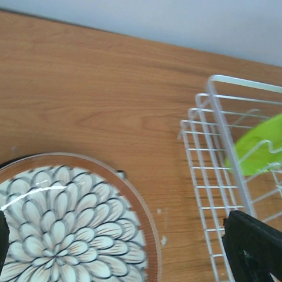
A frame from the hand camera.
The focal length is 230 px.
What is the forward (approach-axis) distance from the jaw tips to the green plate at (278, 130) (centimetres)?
22.5
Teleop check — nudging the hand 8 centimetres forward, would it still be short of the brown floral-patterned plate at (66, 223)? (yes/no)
Yes
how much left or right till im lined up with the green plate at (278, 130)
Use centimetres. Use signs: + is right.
22.8
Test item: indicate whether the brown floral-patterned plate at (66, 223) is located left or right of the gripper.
left
